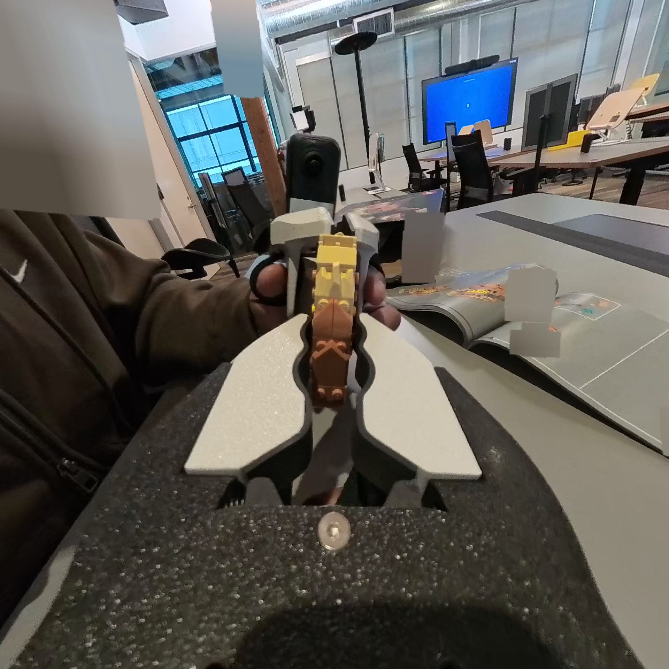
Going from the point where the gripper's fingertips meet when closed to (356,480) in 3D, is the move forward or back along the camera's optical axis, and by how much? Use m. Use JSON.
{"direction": "forward", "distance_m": 0.040}

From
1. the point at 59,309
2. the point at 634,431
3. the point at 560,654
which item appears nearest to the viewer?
the point at 560,654

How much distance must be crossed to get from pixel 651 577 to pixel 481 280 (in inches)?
10.26

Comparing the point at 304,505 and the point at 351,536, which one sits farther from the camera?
the point at 304,505

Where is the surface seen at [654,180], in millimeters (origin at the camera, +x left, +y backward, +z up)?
(-3984, -3498, 1922)

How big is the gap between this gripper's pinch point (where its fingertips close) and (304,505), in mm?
123

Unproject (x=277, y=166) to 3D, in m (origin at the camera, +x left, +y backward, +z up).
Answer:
(0.542, -2.653, 1.589)

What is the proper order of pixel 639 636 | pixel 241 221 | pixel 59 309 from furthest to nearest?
1. pixel 241 221
2. pixel 59 309
3. pixel 639 636

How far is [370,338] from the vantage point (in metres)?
0.11

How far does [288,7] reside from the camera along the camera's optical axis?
3.70 meters

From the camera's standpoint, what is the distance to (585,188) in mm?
3831

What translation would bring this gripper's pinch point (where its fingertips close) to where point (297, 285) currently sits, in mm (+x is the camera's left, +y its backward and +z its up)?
(21, -17, 20)

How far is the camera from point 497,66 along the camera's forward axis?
470.9cm

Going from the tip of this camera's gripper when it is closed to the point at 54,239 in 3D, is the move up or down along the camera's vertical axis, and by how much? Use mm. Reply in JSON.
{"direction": "up", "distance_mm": 79}

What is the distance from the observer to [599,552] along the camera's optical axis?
13.2 centimetres

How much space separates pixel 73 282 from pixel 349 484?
309 millimetres

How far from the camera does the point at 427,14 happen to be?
440.0cm

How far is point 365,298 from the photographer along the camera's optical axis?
7.35 inches

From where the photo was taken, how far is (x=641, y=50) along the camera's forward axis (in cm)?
484.8

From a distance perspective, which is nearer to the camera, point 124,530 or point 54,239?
point 124,530

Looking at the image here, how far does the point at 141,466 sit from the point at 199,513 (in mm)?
19

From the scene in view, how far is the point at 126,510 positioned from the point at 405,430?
0.206 feet

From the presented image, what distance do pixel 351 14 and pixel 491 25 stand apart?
9.368 feet

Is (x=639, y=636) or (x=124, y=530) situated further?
(x=639, y=636)

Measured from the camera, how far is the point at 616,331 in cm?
22.9

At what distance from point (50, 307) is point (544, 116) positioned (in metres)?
2.28

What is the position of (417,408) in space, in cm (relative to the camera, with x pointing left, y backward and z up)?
(-2.4, -8.0, -2.1)
